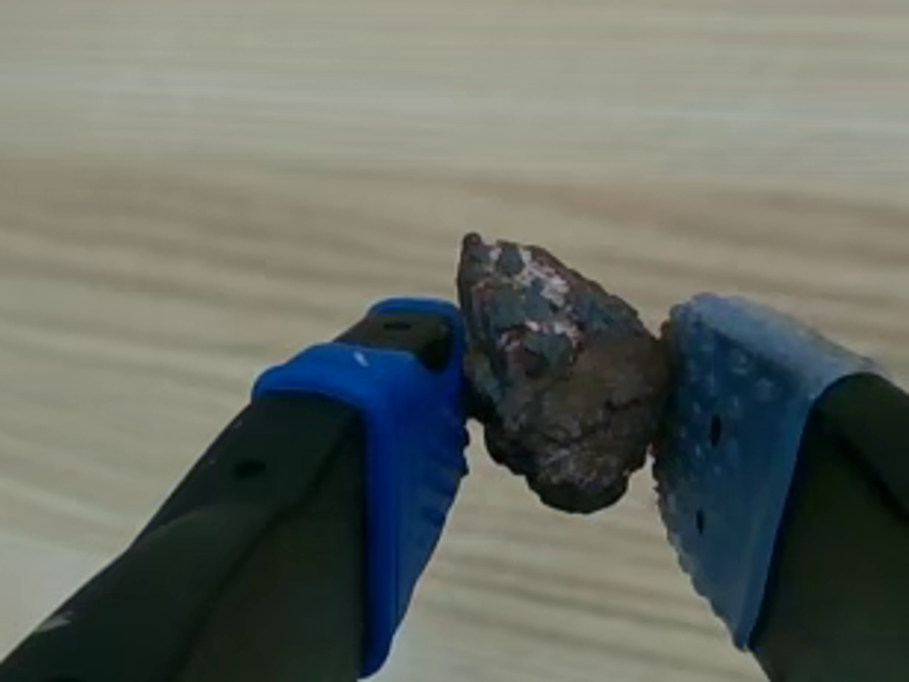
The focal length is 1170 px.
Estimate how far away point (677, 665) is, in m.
0.189
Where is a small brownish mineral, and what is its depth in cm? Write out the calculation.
Position in the image: (568, 376)
Edge pixels: (491, 451), (596, 284)
Size in pixels = sqrt((596 - 491)**2 + (451 - 284)**2) = 197 px
Physical size ~ 2.3 cm
Depth = focal length * physical size / size in pixels = 1170 * 2.3 / 197 = 13.7 cm
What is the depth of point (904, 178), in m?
0.180
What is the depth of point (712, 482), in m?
0.125
